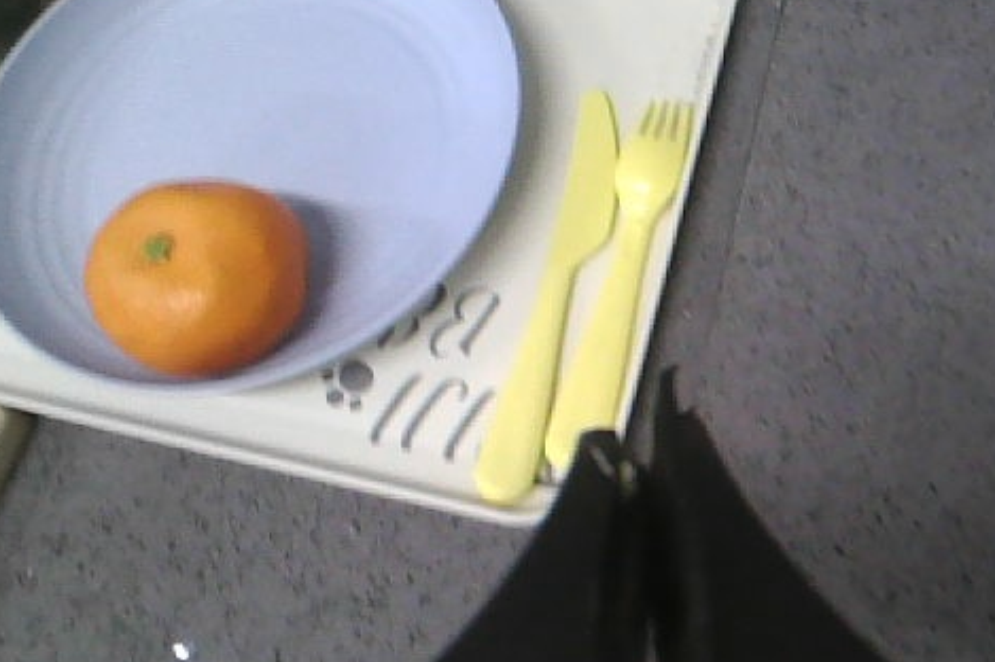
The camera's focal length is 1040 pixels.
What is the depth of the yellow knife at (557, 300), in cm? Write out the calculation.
Physical span ≈ 16.2 cm
Opposite edges: (499, 502), (614, 107)
Span in the image = √((614 - 499)² + (502 - 107)²) = 411 px
Distance from the camera = focal length · physical span / span in the image = 1040 · 16.2 / 411 = 41.0 cm
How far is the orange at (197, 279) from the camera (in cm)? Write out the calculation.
Physical span ≈ 6.7 cm
Opposite edges: (197, 183), (197, 378)
Span in the image = 378 - 183 = 195 px
Distance from the camera = focal length · physical span / span in the image = 1040 · 6.7 / 195 = 35.7 cm
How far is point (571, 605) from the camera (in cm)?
7.8
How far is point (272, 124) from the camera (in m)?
0.446
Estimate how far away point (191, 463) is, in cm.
38.7
